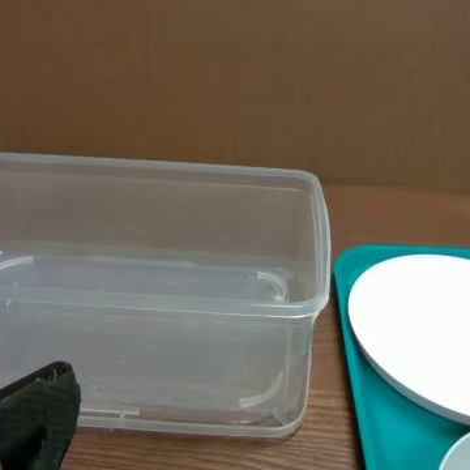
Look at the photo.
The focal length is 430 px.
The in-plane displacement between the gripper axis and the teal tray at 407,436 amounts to eight centimetres to the right and sixteen centimetres down.
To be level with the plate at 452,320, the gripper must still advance twenty-two centimetres.
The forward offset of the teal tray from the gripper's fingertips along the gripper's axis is eleven centimetres.
